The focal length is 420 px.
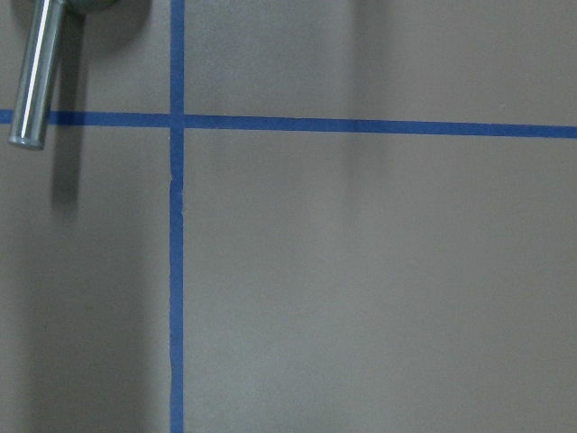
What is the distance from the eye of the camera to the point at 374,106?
32.6 cm

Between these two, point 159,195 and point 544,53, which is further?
point 544,53

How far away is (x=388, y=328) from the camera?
333mm

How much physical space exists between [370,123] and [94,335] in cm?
26.2

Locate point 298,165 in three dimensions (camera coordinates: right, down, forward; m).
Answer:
(0.007, -0.038, 0.320)

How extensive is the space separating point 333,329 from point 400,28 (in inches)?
9.53

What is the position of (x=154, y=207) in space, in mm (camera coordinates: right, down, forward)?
(-100, -6, 308)

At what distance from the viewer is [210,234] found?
31.4cm

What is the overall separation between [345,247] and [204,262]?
0.110m

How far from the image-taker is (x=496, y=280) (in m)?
0.343

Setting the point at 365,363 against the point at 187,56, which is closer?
the point at 187,56

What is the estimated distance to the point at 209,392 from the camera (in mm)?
317

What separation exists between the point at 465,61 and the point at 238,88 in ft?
0.600

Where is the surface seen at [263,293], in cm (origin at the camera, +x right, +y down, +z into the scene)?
(-2.0, 6.0, 32.0)

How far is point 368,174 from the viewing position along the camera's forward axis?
0.327m

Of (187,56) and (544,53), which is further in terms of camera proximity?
(544,53)

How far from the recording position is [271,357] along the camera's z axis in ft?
1.057

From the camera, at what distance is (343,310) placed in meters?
0.328

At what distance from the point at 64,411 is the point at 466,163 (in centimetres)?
36.1

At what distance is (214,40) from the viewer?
12.20 inches

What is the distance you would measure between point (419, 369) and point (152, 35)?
1.081 feet
